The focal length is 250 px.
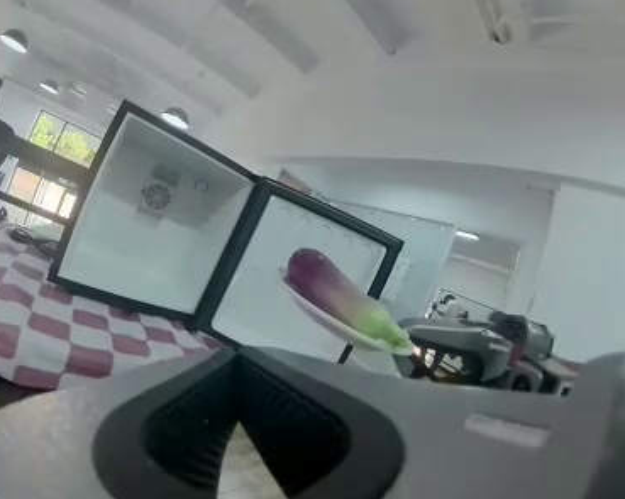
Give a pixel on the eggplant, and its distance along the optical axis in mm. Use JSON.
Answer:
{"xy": [331, 291], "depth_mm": 213}

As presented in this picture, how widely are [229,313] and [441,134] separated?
235.6 centimetres

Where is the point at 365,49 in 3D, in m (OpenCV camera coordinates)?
(0.839, -2.513, 2.874)

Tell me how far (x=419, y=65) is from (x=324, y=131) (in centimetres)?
133.6

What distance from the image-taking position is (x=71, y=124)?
3.442m

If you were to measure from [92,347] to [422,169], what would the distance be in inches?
108.73

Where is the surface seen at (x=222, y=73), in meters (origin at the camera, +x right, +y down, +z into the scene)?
(-1.347, -3.018, 3.579)

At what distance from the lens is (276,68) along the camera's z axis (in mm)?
3514

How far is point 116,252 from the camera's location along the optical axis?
652 millimetres

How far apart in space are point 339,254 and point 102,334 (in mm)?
620

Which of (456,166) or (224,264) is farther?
(456,166)

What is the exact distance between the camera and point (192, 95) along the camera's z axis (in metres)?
4.100

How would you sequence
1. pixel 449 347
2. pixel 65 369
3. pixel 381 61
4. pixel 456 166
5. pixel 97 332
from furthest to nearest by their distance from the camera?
pixel 381 61
pixel 456 166
pixel 97 332
pixel 65 369
pixel 449 347

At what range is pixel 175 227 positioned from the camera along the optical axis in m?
0.774

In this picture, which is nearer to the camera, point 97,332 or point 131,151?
point 97,332

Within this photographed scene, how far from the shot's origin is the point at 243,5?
7.869 ft

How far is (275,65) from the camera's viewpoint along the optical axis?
135.66 inches

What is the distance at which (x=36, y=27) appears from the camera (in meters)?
1.753
